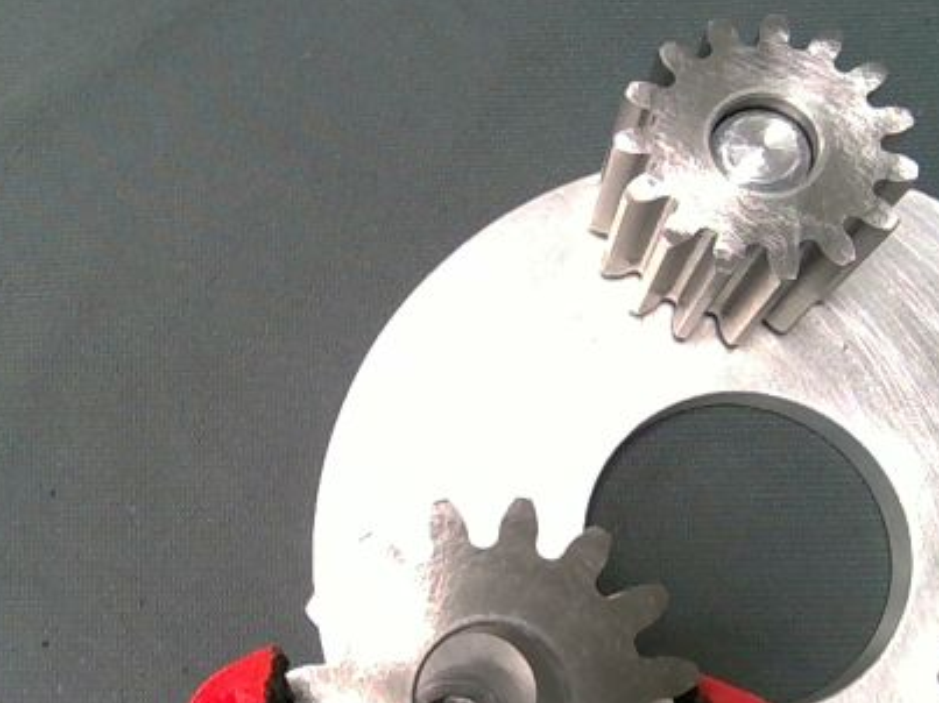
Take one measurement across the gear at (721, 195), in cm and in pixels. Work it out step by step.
Physical size ≈ 3.9 cm
Endpoints: (644, 276), (842, 70)
Size in pixels = √((842 - 644)² + (276 - 70)²) = 286 px
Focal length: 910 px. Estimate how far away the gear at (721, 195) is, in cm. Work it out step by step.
Distance = focal length · physical size / size in pixels = 910 · 3.9 / 286 = 12.4 cm
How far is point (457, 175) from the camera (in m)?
0.167
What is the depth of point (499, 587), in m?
0.088
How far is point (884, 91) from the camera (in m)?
0.166
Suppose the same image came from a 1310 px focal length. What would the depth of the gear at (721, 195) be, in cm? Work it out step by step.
Distance = focal length · physical size / size in pixels = 1310 · 3.9 / 286 = 17.9 cm
